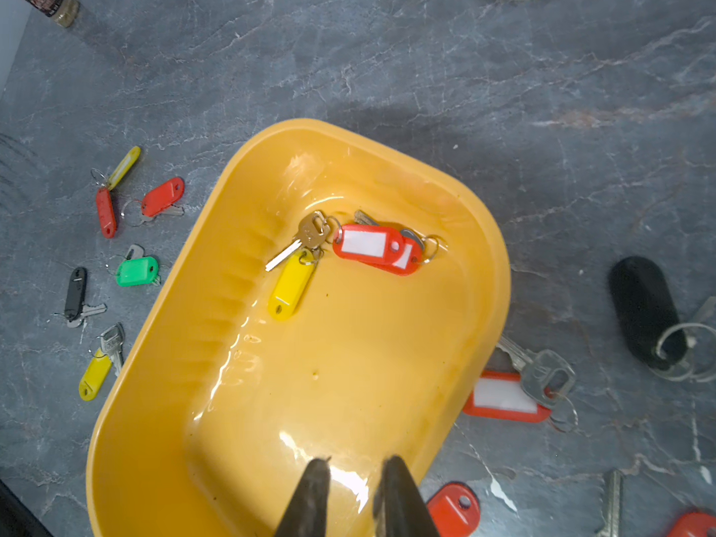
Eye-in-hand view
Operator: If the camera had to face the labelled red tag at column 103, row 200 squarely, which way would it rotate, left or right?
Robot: left
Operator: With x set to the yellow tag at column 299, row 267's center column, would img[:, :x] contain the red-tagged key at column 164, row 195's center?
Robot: yes
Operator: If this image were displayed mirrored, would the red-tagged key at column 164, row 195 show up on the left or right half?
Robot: right
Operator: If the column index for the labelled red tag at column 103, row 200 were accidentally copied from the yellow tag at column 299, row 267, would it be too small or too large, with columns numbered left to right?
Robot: too large
